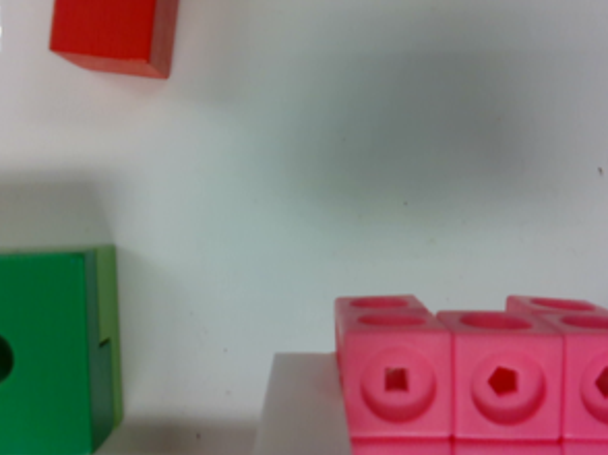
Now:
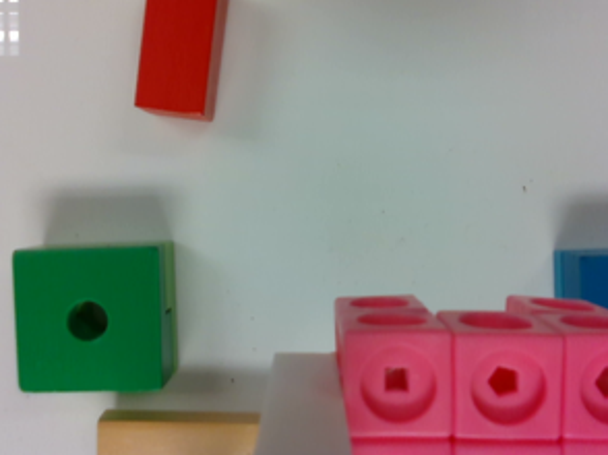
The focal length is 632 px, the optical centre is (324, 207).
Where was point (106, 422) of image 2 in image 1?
out of view
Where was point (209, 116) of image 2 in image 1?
[163, 69]
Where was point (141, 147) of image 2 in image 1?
[69, 115]
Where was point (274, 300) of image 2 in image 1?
[254, 326]
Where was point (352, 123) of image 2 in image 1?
[362, 80]
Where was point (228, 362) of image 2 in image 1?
[192, 411]
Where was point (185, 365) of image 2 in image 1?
[131, 416]
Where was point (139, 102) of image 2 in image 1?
[56, 45]
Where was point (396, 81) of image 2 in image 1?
[422, 22]
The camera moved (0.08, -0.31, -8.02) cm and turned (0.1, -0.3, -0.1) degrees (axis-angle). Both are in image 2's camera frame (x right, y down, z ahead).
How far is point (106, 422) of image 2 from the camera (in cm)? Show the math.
Match in image 1: out of view, so can't triangulate
Estimated depth ≈ 27.9 cm
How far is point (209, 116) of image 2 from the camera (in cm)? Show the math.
Match in image 1: (163, 69)
Lens distortion: small
With the camera's turn undone = (163, 69) rotated by (-0.1, 0.3, 0.1) degrees = (167, 70)
Disparity in y = 70 − 116 = -46 px
Pixels from centre = 70 − 207 = -137 px
Depth = (focal length × move down − pixels from centre × move ahead) / disparity = (632 × (-0.31) − (-137) × (-8.02)) / (-46) = (-195.92 − 1098.74) / (-46) = -1294.66 / (-46) = 28.1 cm
